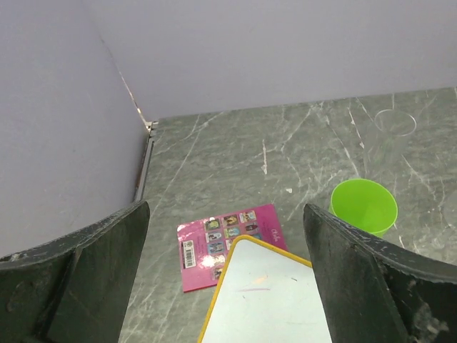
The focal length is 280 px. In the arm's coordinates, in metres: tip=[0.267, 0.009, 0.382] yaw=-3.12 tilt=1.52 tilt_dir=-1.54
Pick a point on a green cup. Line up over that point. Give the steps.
Green cup: at (360, 201)
Going straight down, the gripper lands at: (255, 314)
Gap right in the picture: about 0.166 m
Gap up in the picture: about 0.145 m
Picture right, in the arm's axes = (cos(yaw), sin(yaw)) = (cos(-3.12), sin(-3.12)) = (-1.000, -0.022)
Picture up, in the arm's axes = (-sin(yaw), cos(yaw)) = (0.022, -1.000)
Move = gap right * picture right + gap up * picture up = 0.166 * (-1.000, -0.022) + 0.145 * (0.022, -1.000) = (-0.163, -0.149) m
Target = tip + move = (0.267, 0.009) + (-0.163, -0.149) = (0.104, -0.140) m
Length of the move = sqrt((-0.163)^2 + (-0.149)^2) = 0.221 m
Lined up before moving (within 0.02 m)? 0.221 >= 0.02, so no
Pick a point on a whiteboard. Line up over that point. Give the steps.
Whiteboard: at (267, 299)
Going straight down, the gripper lands at: (255, 314)
Gap right in the picture: about 0.016 m
Gap up in the picture: about 0.016 m
Picture right, in the arm's axes = (cos(yaw), sin(yaw)) = (cos(-3.12), sin(-3.12)) = (-1.000, -0.022)
Picture up, in the arm's axes = (-sin(yaw), cos(yaw)) = (0.022, -1.000)
Move = gap right * picture right + gap up * picture up = 0.016 * (-1.000, -0.022) + 0.016 * (0.022, -1.000) = (-0.016, -0.016) m
Target = tip + move = (0.267, 0.009) + (-0.016, -0.016) = (0.251, -0.007) m
Length of the move = sqrt((-0.016)^2 + (-0.016)^2) = 0.023 m
Lined up before moving (within 0.02 m)? 0.023 >= 0.02, so no
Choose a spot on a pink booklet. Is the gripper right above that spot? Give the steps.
Pink booklet: at (205, 239)
Going straight down, the gripper lands at: (255, 314)
Gap right in the picture: about -0.094 m
Gap up in the picture: about 0.150 m
Picture right, in the arm's axes = (cos(yaw), sin(yaw)) = (cos(-3.12), sin(-3.12)) = (-1.000, -0.022)
Picture up, in the arm's axes = (-sin(yaw), cos(yaw)) = (0.022, -1.000)
Move = gap right * picture right + gap up * picture up = -0.094 * (-1.000, -0.022) + 0.150 * (0.022, -1.000) = (0.097, -0.148) m
Target = tip + move = (0.267, 0.009) + (0.097, -0.148) = (0.364, -0.139) m
Length of the move = sqrt(0.097^2 + (-0.148)^2) = 0.177 m
Lined up (within 0.02 m)? 0.177 >= 0.02, so no
